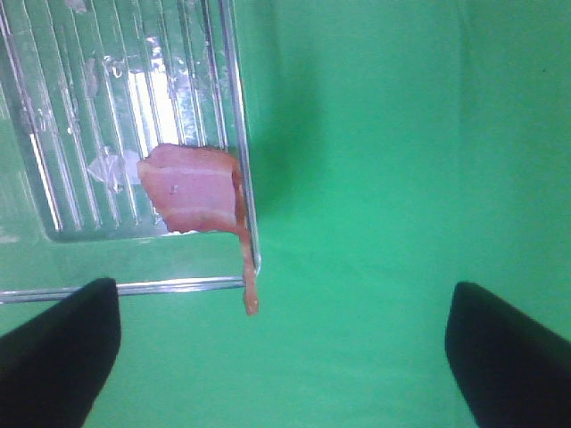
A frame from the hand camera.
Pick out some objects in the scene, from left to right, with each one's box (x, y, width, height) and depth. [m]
- clear plastic tray: [0, 0, 261, 302]; 0.237 m
- raw pink meat piece: [137, 144, 122, 171]; 0.242 m

